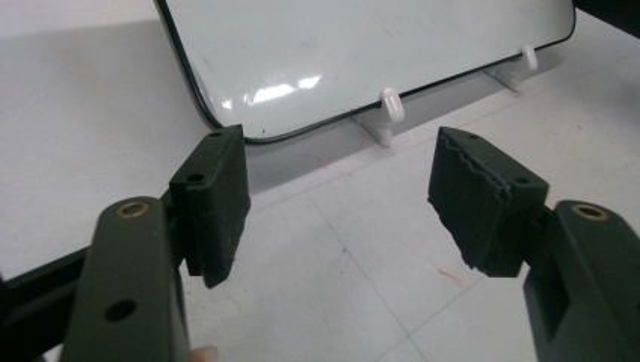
Let me know the depth of pixel <148, 236>. Measure in centimetres. A rough figure will do. Leave out the unit. -> 7
Which is nearer to us in this shot, pixel <473, 24> or pixel <369, 14>? -> pixel <369, 14>
Now determine: pixel <172, 128> or pixel <627, 104>, which is farther from the camera? -> pixel <627, 104>
Estimate how far from the lens pixel <56, 61> is. Measure in centimetres. A rough figure will do. Leave out the unit. -> 23
How much distance separates the camera from pixel <423, 44> in centimetres? A rough figure will do. Leave out the unit. -> 23
Give me the direct distance from pixel <369, 14> to pixel <627, 104>. Measure in centimetres. A rough figure will do. Leave out the unit. -> 30
